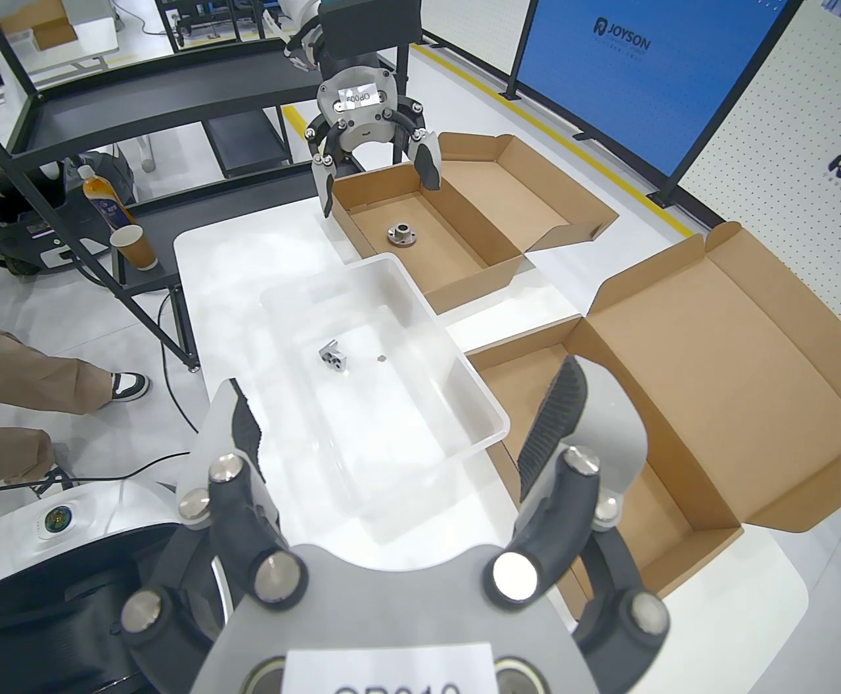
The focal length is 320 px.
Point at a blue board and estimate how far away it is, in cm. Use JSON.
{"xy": [592, 53], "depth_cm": 167.1}
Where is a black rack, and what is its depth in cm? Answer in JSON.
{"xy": [165, 106], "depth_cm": 58.9}
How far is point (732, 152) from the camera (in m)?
1.331
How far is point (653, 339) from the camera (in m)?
0.421
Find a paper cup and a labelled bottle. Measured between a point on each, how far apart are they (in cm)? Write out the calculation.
Paper cup: pixel (133, 248), depth ≈ 74.0 cm
Labelled bottle: pixel (98, 196), depth ≈ 72.6 cm
Gap across the image ≈ 15.9 cm
Depth gap = 74.0 − 72.6 = 1.4 cm
Distance = √(gap across the image² + depth gap²) = √(15.9² + 1.4²) = 16.0 cm
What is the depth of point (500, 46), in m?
2.050
